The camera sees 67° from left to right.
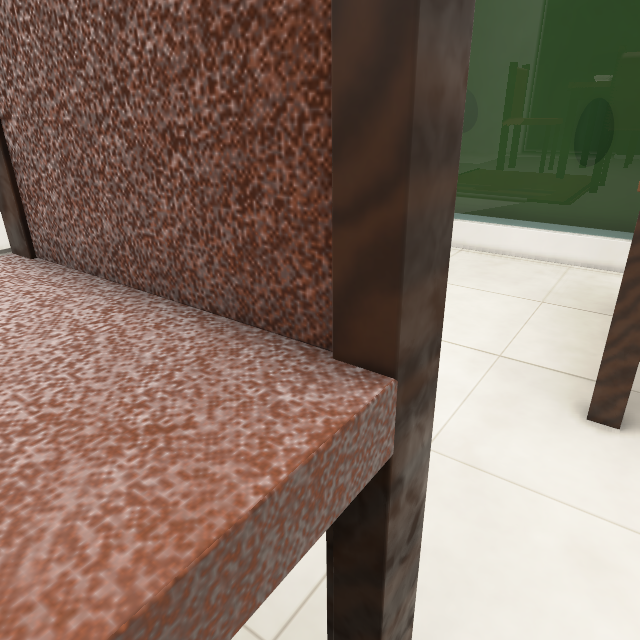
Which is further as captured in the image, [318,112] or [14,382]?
[14,382]

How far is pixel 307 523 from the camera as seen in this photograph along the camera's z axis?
0.661 ft

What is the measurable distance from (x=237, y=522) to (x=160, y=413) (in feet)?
0.254

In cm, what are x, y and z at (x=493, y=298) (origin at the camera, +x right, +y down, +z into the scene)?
(58.2, -7.2, 161.5)

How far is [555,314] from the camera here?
4.875 ft

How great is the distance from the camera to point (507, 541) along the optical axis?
71.8 centimetres

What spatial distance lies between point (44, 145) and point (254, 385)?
284mm

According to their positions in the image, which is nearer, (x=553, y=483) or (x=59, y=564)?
(x=59, y=564)

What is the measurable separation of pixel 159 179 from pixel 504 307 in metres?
1.417

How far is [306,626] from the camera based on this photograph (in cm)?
60.5

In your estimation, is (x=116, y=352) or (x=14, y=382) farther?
(x=116, y=352)

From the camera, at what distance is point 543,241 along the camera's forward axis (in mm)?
1965

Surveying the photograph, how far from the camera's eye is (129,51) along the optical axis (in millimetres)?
285

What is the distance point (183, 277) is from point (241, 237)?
0.069m

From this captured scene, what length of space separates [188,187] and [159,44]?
0.255 feet

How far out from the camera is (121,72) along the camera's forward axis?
29.5cm

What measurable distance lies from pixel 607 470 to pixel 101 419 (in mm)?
909

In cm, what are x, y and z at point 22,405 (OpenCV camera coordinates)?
(-14.0, 4.0, 22.7)

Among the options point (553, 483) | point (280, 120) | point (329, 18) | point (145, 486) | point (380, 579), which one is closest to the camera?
point (145, 486)

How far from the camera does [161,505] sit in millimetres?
169

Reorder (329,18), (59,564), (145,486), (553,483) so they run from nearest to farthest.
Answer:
(59,564)
(145,486)
(329,18)
(553,483)

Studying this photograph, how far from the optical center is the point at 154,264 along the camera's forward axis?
1.126 ft

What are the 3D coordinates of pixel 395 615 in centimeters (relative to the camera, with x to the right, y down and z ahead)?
(5.4, 21.1, 34.3)
